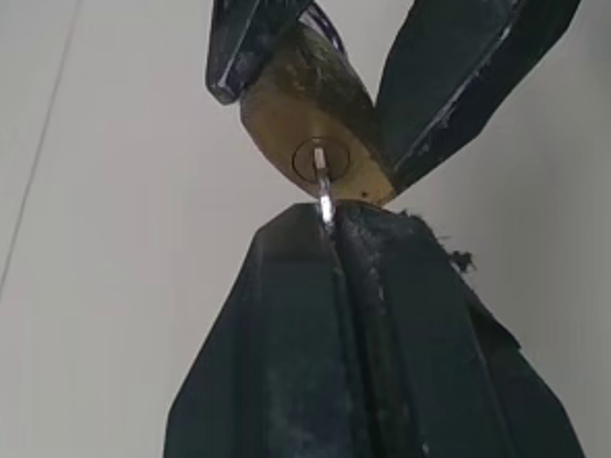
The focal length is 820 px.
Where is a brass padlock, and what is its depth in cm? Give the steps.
Pixel: (307, 104)
Opposite edges: (261, 152), (366, 95)
Size in pixels = √((366 − 261)² + (152 − 95)²) = 119 px
True size ≈ 1.7 cm
Depth = focal length × true size / size in pixels = 820 × 1.7 / 119 = 11.7 cm
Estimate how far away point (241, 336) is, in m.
0.07
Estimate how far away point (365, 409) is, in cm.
6.5
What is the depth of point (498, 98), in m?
0.11
